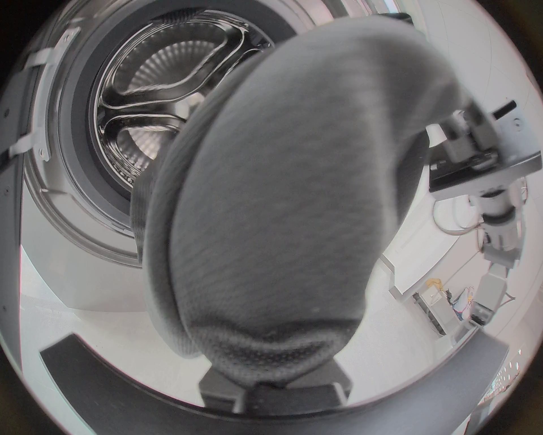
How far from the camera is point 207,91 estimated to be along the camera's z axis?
27.5cm

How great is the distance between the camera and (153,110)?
245 mm

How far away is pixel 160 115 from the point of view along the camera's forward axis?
262 mm

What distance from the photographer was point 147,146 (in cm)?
30.5

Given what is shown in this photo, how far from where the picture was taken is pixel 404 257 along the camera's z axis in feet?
5.46

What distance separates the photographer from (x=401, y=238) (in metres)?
1.76

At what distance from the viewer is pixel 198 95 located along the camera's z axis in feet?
0.88
